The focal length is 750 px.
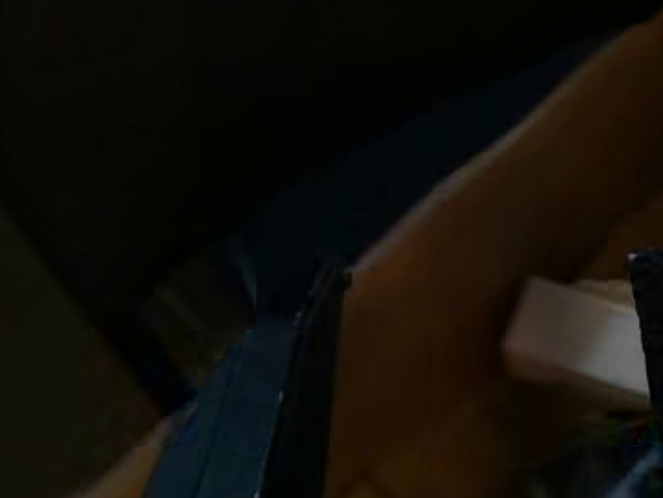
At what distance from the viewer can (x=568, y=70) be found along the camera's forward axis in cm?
37.0

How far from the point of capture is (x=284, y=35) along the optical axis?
338 mm

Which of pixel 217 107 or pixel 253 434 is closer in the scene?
pixel 253 434

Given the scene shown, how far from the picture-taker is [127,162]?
340 millimetres

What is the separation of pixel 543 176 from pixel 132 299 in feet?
0.68

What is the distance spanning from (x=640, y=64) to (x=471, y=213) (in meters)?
0.13

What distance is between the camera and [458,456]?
442 mm

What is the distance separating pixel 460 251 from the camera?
13.90 inches

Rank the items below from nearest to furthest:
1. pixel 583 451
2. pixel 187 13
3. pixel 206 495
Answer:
1. pixel 206 495
2. pixel 187 13
3. pixel 583 451

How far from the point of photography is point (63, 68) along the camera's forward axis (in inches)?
12.42

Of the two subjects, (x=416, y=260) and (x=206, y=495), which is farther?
(x=416, y=260)

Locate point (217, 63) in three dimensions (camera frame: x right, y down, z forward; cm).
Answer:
(-5.0, -8.2, 33.4)

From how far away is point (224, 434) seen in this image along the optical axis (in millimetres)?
76

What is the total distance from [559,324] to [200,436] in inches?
13.69

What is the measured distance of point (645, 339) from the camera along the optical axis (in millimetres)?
106

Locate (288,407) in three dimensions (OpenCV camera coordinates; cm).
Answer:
(-0.4, 1.6, 7.9)

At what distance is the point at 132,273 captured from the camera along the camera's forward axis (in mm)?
363

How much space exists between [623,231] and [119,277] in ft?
0.99

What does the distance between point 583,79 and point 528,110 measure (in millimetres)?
33

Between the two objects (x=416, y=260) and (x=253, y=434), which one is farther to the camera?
(x=416, y=260)

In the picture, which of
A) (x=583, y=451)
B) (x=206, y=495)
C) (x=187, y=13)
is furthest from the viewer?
(x=583, y=451)

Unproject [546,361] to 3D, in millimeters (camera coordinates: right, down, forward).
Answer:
(115, 60, 393)

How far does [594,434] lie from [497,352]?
7.2 cm
